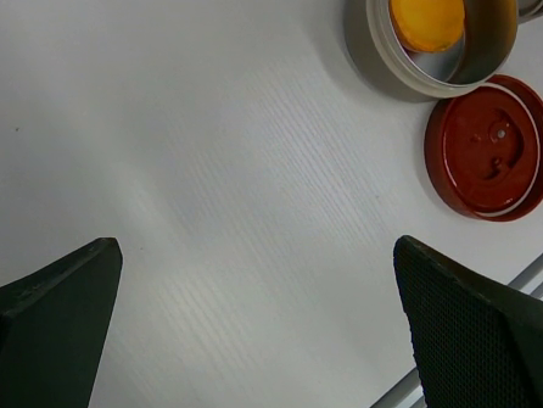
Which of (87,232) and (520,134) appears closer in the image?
(87,232)

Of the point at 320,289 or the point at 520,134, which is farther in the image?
the point at 520,134

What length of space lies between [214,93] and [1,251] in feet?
0.542

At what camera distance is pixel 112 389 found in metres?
0.298

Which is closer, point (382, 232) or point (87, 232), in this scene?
point (87, 232)

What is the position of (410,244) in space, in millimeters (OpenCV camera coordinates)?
(40, 11, 138)

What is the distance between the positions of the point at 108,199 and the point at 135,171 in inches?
0.96

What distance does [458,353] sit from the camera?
10.4cm

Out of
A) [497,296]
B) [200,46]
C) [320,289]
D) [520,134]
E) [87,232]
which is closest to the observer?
[497,296]

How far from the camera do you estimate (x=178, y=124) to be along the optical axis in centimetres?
30.9

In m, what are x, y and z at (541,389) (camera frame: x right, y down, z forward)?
(0.041, 0.028, 0.075)

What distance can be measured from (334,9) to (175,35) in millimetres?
120

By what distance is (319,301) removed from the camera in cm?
34.6

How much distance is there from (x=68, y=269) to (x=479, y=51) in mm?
346

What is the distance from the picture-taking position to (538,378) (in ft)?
0.247

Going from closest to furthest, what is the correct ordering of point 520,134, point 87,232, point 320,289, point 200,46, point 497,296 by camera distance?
point 497,296 < point 87,232 < point 200,46 < point 320,289 < point 520,134

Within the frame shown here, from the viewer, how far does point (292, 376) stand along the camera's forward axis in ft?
1.115

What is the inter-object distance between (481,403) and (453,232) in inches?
12.16

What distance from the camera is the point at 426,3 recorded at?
1.104 ft

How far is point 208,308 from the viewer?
12.53 inches

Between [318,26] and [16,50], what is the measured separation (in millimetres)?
203

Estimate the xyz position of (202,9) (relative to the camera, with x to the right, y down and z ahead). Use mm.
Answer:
(-46, -131, 313)

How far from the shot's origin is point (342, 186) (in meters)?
0.351
